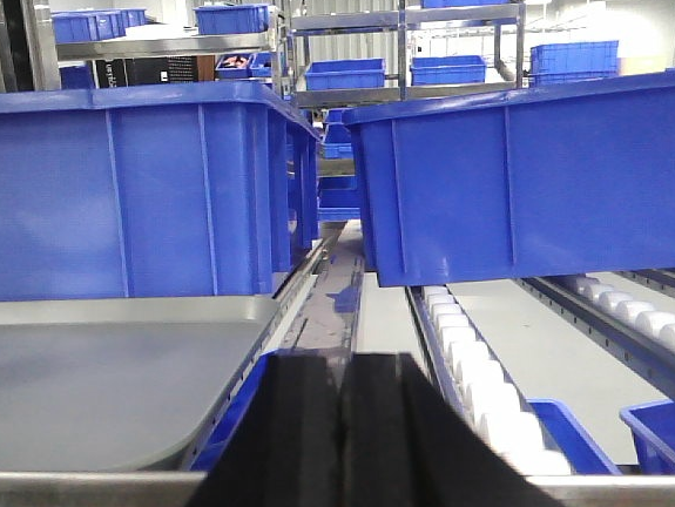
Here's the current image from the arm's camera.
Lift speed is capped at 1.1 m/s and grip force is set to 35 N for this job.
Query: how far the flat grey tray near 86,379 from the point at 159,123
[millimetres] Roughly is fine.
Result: 176
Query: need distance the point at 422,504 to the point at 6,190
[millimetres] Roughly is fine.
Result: 442
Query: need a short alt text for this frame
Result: Blue plastic bins on a metal rack with white rollers, seen from a gripper camera.
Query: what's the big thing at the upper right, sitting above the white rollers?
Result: A blue plastic bin
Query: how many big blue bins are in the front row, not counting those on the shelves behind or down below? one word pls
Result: Two
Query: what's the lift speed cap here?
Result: The lift speed is capped at 1.1 m/s.
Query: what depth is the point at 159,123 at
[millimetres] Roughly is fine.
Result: 397
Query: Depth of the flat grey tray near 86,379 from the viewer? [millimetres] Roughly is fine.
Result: 322
